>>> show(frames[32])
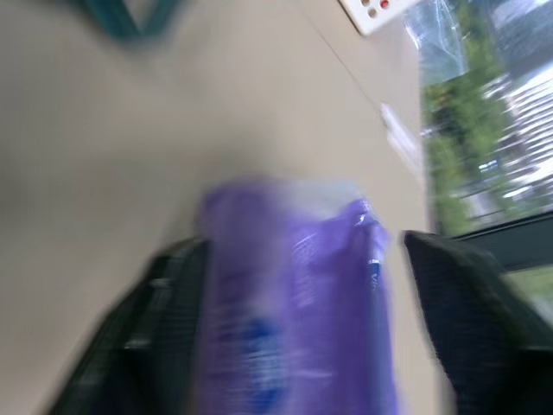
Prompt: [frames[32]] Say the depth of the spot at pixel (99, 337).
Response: 6.2 centimeters.

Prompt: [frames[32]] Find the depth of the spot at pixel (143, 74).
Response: 14.5 centimeters.

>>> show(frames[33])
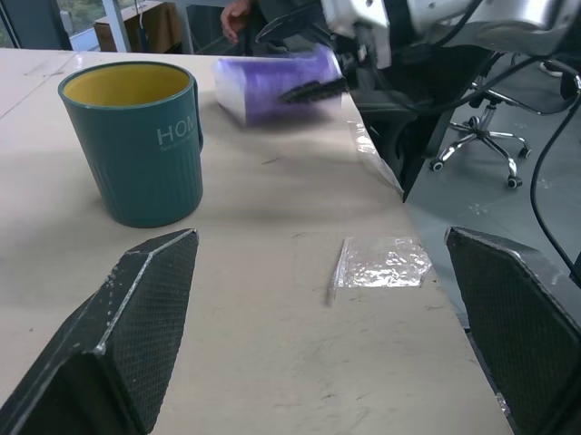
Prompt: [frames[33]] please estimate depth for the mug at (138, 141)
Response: 22.4 centimeters.

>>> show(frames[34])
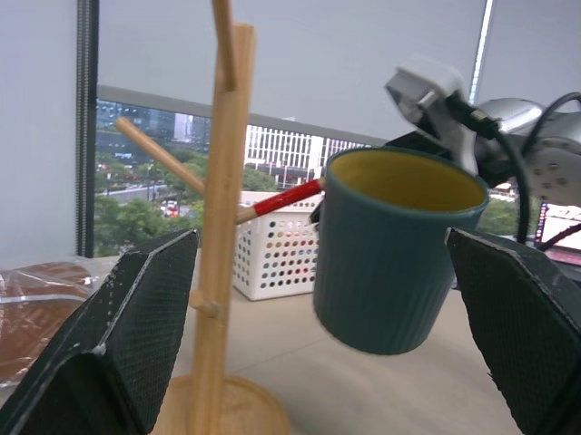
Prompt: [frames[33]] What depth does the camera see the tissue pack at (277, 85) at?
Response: 37.1 centimeters.

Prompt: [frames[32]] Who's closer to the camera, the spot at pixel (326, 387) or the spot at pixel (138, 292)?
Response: The spot at pixel (138, 292).

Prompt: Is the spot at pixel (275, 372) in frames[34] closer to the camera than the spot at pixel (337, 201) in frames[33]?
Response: No.

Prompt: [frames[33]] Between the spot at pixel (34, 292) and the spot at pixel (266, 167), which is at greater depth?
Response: The spot at pixel (266, 167).

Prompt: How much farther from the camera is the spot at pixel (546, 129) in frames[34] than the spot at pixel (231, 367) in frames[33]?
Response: 6.7 centimeters.

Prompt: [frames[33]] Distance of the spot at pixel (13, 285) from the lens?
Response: 21.4 centimeters.

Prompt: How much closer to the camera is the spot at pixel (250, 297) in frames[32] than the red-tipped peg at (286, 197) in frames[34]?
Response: 10.6 centimeters.

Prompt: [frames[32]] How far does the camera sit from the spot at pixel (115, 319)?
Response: 6.5 centimeters.

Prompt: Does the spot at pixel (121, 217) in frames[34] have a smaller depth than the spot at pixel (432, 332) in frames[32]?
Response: No.

